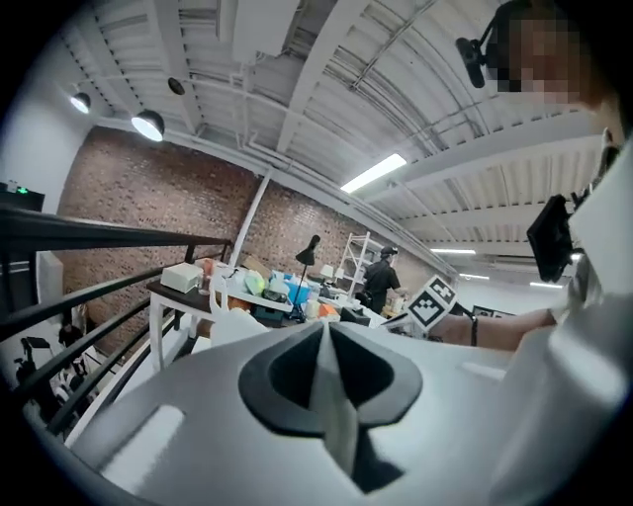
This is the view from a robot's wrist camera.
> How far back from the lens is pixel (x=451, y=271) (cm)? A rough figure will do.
From the lens, pixel (x=451, y=271) is about 465 cm away.
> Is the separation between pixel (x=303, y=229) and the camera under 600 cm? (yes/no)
Yes.
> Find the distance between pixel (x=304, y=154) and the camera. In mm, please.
The estimated depth of pixel (x=304, y=154) from the camera is 2582 mm.
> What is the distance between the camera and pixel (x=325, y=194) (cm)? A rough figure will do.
Seen from the camera, pixel (x=325, y=194) lies at a depth of 319 cm.
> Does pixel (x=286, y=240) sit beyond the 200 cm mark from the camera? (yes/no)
Yes.
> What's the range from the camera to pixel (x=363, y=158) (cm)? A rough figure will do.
Looking through the camera, pixel (x=363, y=158) is about 225 cm away.
